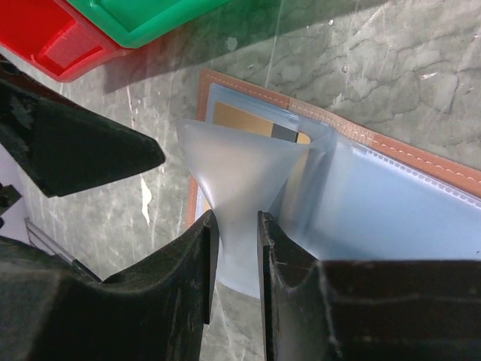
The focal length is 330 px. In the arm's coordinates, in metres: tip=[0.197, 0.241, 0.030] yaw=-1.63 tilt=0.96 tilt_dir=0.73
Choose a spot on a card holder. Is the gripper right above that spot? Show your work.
Card holder: pixel (341, 195)
Where the gripper would land: (238, 219)
Gap right in the picture ≈ 0.041 m
Gap up in the picture ≈ 0.016 m
Picture right, in the arm's axes = (cos(yaw), sin(yaw)) = (cos(-1.63), sin(-1.63)) = (-0.059, -0.998)
Picture up, in the arm's axes = (-sin(yaw), cos(yaw)) = (0.998, -0.059)
Move = gap right · picture right + gap up · picture up = 0.041 · (-0.059, -0.998) + 0.016 · (0.998, -0.059) = (0.014, -0.042) m
Target = tip + move = (0.197, 0.241) + (0.014, -0.042) = (0.211, 0.199) m
Length of the move = √(0.014² + (-0.042)²) = 0.044 m
Lined up (within 0.02 m)? 0.044 ≥ 0.02, so no
